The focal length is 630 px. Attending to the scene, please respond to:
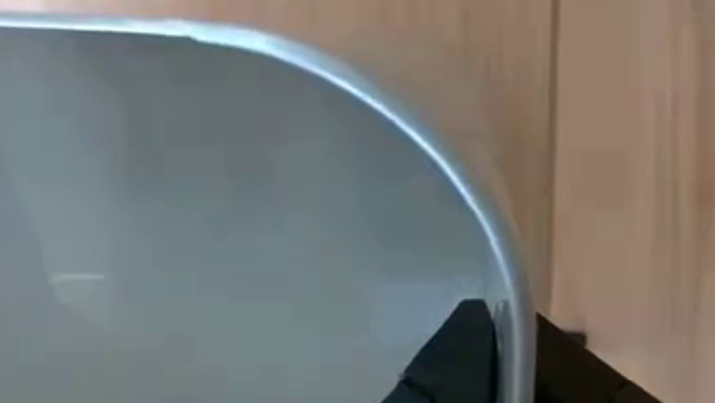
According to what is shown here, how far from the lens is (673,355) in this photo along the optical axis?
0.266 m

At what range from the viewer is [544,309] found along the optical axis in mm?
290

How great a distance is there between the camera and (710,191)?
25.4 centimetres

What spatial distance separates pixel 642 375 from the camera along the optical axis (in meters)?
0.272

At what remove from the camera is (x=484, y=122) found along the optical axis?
0.965ft

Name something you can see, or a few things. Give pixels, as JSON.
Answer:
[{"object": "grey-white basket", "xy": [118, 218]}]

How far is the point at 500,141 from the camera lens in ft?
0.958

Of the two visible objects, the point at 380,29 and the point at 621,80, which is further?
the point at 380,29

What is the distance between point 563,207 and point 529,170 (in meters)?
0.024

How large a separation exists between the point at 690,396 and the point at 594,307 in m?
0.059

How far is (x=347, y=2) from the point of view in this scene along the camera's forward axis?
0.318 metres

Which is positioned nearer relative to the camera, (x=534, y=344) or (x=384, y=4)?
(x=534, y=344)

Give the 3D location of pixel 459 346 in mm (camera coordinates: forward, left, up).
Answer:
(83, -14, -20)

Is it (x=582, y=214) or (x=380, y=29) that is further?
(x=380, y=29)

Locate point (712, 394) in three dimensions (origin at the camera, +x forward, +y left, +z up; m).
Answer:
(0.260, -0.160, -0.087)

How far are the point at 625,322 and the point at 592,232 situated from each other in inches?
1.77

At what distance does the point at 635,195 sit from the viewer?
26.8cm

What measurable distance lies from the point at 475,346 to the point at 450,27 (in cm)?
24.0
